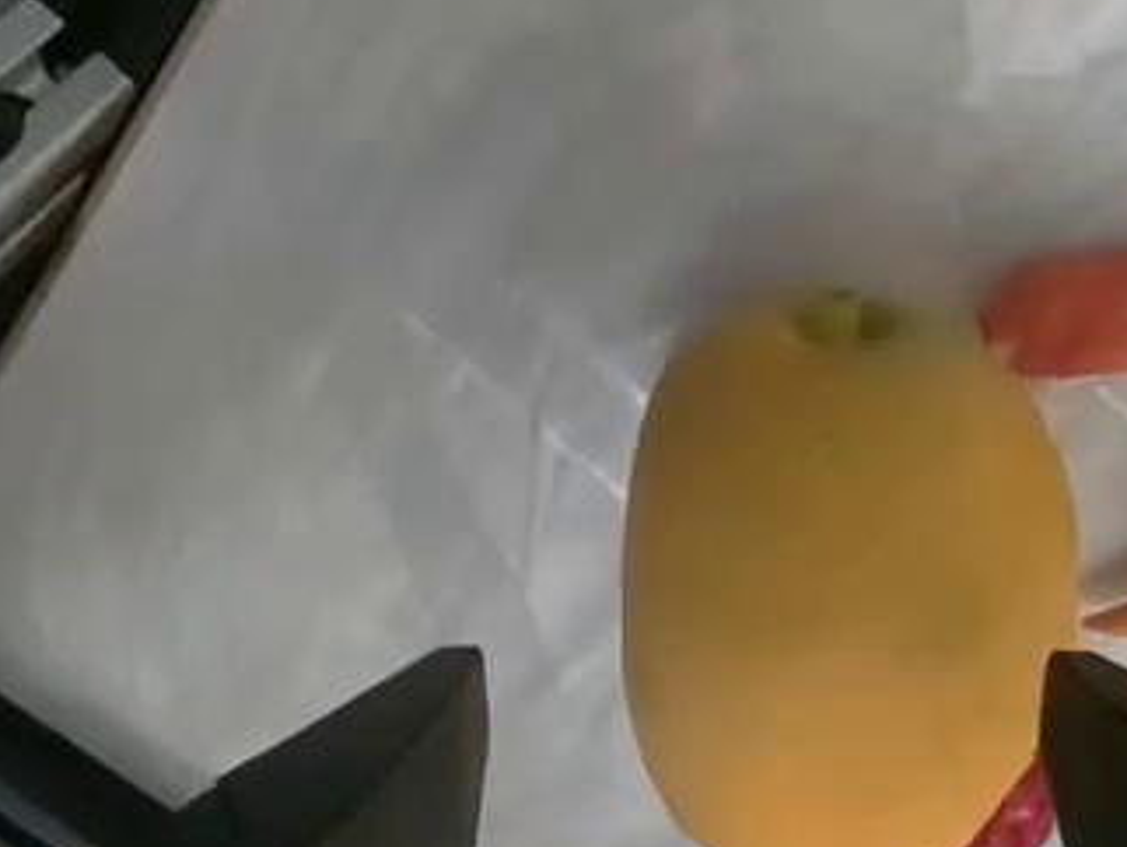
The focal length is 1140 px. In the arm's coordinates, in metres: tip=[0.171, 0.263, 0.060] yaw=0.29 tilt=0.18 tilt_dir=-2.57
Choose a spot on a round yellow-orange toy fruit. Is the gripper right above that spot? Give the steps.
Round yellow-orange toy fruit: at (848, 589)
Going straight down, the gripper lands at: (788, 647)
Error right in the image ~ 0.006 m
Error up in the image ~ 0.006 m
Image right, in the arm's axes = (cos(yaw), sin(yaw)) = (cos(0.29), sin(0.29)) = (0.958, 0.286)
Image up, in the arm's axes = (-sin(yaw), cos(yaw)) = (-0.286, 0.958)
Move = error right * image right + error up * image up = 0.006 * (0.958, 0.286) + 0.006 * (-0.286, 0.958) = (0.004, 0.007) m
Target = tip + move = (0.171, 0.263) + (0.004, 0.007) = (0.175, 0.270) m
Length of the move = sqrt(0.004**2 + 0.007**2) = 0.008 m
Lined up (within 0.02 m)? 0.008 < 0.02, so yes
